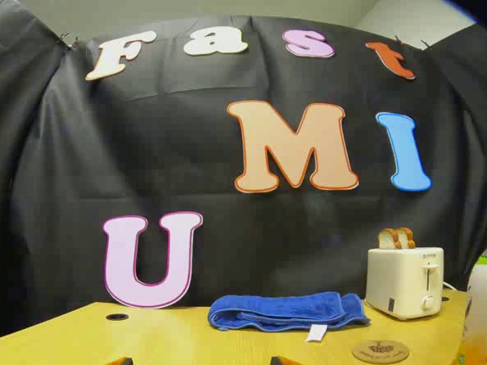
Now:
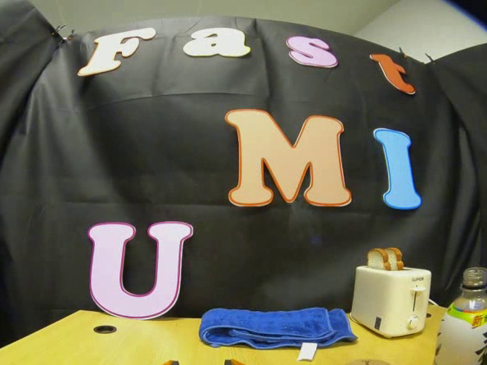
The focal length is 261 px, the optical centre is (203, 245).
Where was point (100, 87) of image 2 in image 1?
[107, 89]
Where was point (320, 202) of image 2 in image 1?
[327, 186]
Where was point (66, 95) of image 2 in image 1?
[76, 98]
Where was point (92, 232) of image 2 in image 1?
[106, 226]
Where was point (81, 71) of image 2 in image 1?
[88, 76]
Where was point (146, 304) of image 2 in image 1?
[158, 293]
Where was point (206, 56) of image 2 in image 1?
[206, 54]
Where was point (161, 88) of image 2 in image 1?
[165, 87]
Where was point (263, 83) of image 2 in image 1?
[263, 76]
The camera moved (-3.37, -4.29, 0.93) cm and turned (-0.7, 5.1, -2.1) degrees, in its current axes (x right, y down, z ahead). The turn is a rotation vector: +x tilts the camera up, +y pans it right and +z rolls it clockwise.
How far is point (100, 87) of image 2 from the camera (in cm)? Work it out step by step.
In image 1: (107, 89)
Lens distortion: too large to triangulate
Estimated depth ~ 70.9 cm
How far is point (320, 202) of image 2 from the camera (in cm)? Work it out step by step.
In image 1: (327, 186)
Lens distortion: too large to triangulate
Estimated depth ~ 62.6 cm
